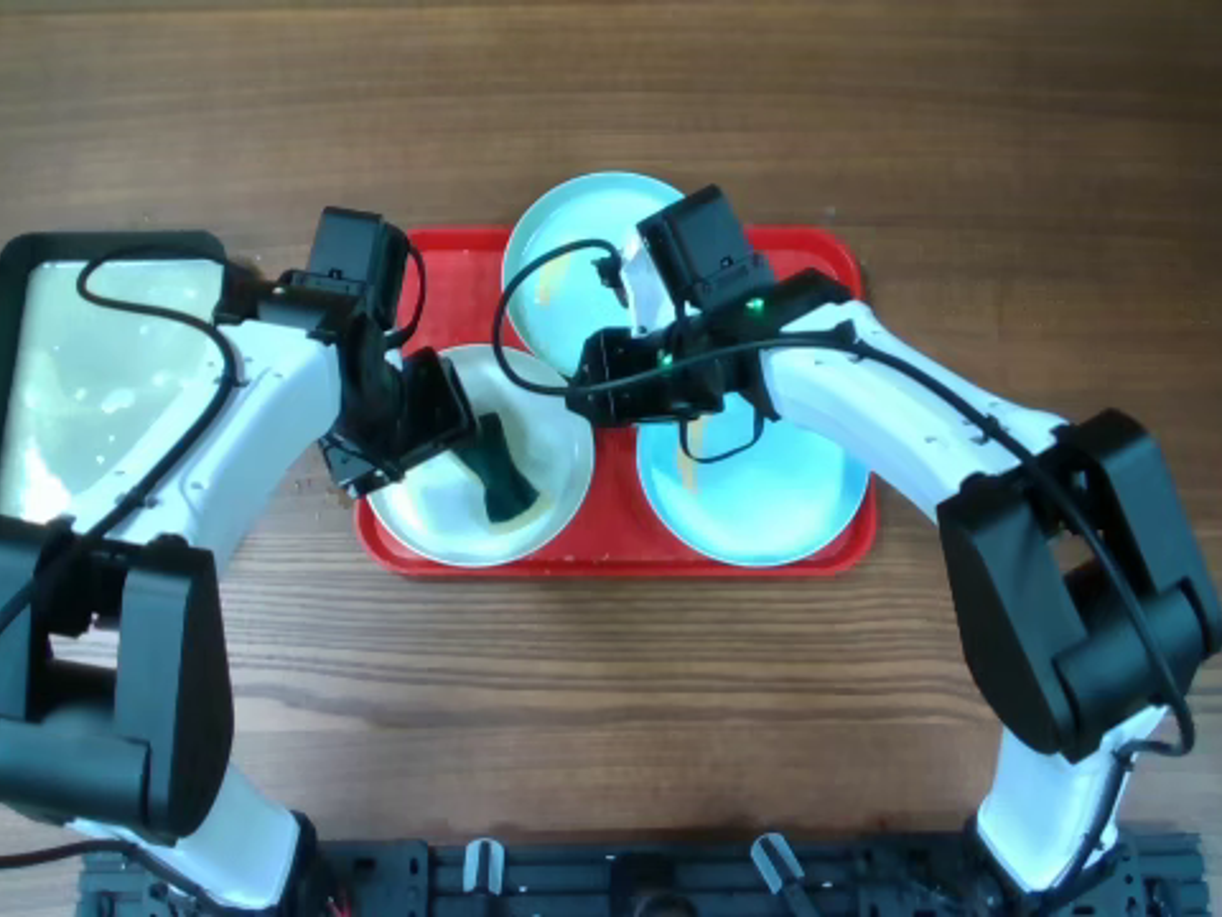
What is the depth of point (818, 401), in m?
0.61
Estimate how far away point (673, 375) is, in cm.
77.5
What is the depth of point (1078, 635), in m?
0.48
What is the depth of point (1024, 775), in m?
0.60
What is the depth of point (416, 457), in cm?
79.0
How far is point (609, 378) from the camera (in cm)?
79.3
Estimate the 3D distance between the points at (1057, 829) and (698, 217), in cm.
39.4
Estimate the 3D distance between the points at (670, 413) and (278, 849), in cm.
37.8
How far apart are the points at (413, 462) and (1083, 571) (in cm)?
44.4
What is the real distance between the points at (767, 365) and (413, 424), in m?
0.26
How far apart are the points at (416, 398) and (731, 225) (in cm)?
23.7
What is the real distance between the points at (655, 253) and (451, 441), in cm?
19.2
